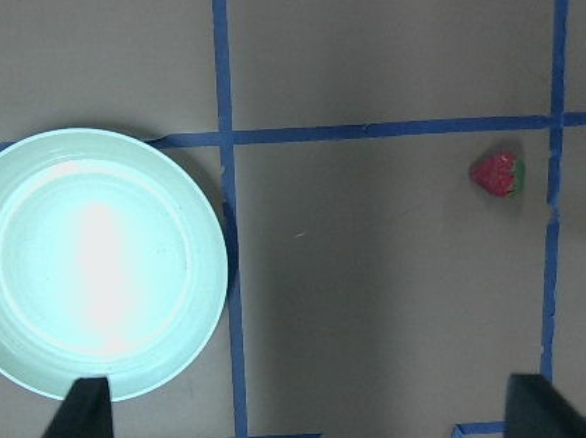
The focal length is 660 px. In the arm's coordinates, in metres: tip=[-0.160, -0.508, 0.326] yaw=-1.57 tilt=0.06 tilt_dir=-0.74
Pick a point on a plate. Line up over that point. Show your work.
Plate: pixel (85, 259)
Where the gripper would land: (266, 217)
Error right in the picture: about -0.133 m
Error up in the picture: about -0.028 m
Picture right, in the arm's axes = (cos(yaw), sin(yaw)) = (cos(-1.57), sin(-1.57)) = (0.001, -1.000)
Picture up, in the arm's axes = (-sin(yaw), cos(yaw)) = (1.000, 0.001)
Move = error right * picture right + error up * picture up = -0.133 * (0.001, -1.000) + (-0.028) * (1.000, 0.001) = (-0.028, 0.133) m
Target = tip + move = (-0.160, -0.508) + (-0.028, 0.133) = (-0.188, -0.375) m
Distance to move = sqrt((-0.028)^2 + 0.133^2) = 0.136 m
Lined up already (within 0.02 m)? 0.136 >= 0.02, so no
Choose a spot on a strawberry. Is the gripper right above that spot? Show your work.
Strawberry: pixel (496, 173)
Where the gripper would land: (266, 217)
Error right in the picture: about 0.158 m
Error up in the picture: about 0.031 m
Picture right, in the arm's axes = (cos(yaw), sin(yaw)) = (cos(-1.57), sin(-1.57)) = (0.001, -1.000)
Picture up, in the arm's axes = (-sin(yaw), cos(yaw)) = (1.000, 0.001)
Move = error right * picture right + error up * picture up = 0.158 * (0.001, -1.000) + 0.031 * (1.000, 0.001) = (0.031, -0.158) m
Target = tip + move = (-0.160, -0.508) + (0.031, -0.158) = (-0.129, -0.666) m
Distance to move = sqrt(0.031^2 + (-0.158)^2) = 0.161 m
Lined up (within 0.02 m)? 0.161 >= 0.02, so no
